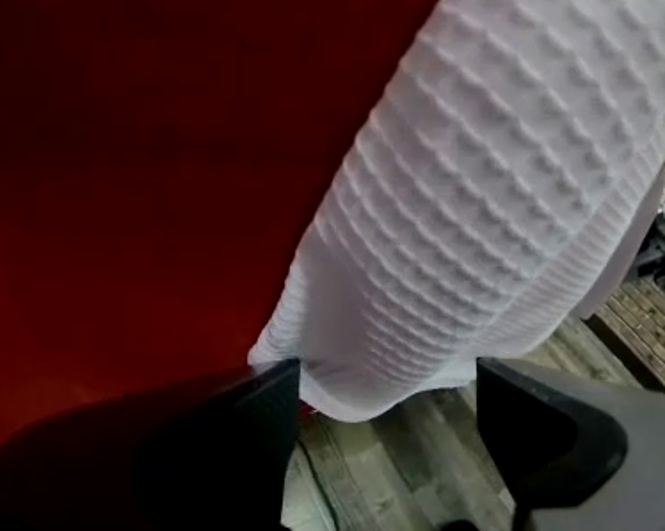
Of the point at (616, 302) and the point at (422, 425), the camera is closer to the point at (422, 425).
By my estimate, the point at (415, 448) is 612 mm from the camera.
The distance between the lens and the point at (342, 455) is 587 mm.
The scene depth at the point at (312, 462) is 570 mm.
From the lens, the point at (402, 475) is about 562 mm away.
